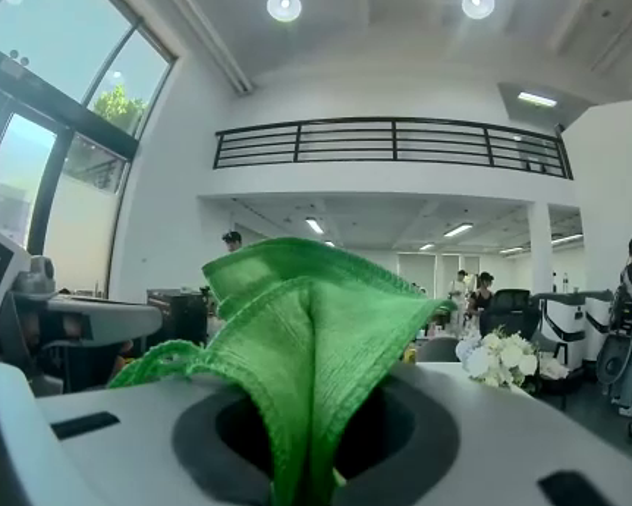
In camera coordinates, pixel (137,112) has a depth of 233.4 cm.
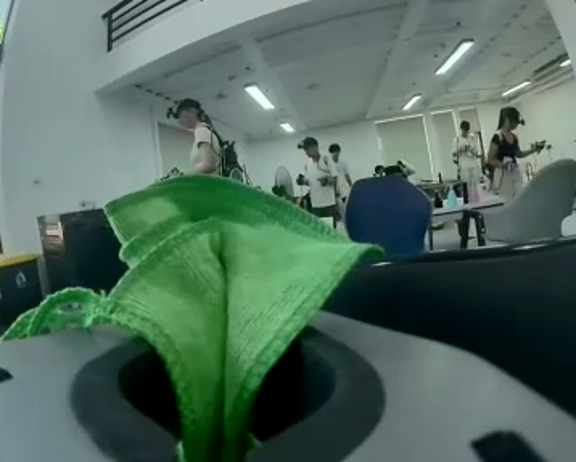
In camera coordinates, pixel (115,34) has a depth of 198.5 cm.
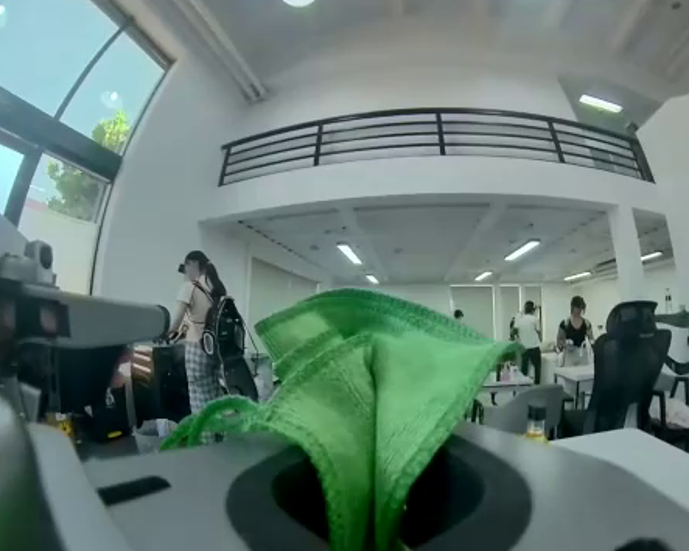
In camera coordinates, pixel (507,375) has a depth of 176.2 cm.
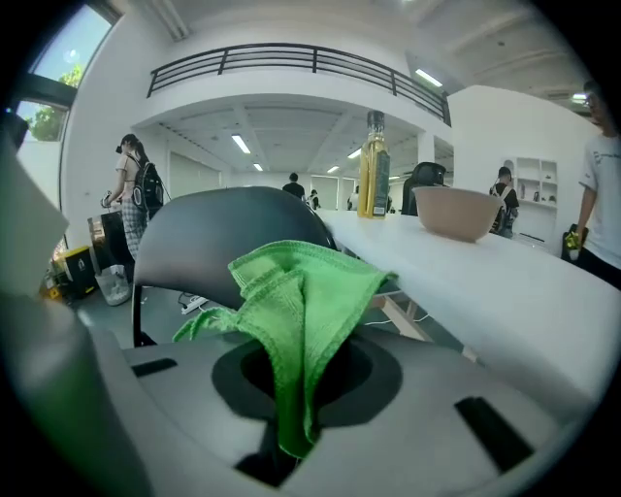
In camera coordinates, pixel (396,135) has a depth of 260.6 cm.
